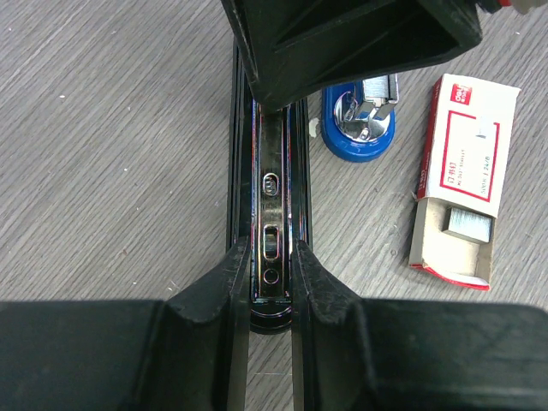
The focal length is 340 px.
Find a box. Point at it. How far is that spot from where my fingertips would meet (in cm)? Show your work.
Where the fingertips would meet: pixel (269, 245), depth ≈ 14.9 cm
Box: pixel (468, 133), depth ≈ 16.5 cm
Forward = object depth - fingertip depth = 16.5 - 14.9 = 1.6 cm
Right of the fingertips ≈ 9.9 cm
Down from the fingertips ≈ -5.3 cm
Straight-line distance = √(forward² + right² + down²) = √(1.6² + 9.9² + (-5.3)²) = 11.3 cm
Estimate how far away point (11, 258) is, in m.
0.158
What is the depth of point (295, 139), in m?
0.147
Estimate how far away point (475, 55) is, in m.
0.186
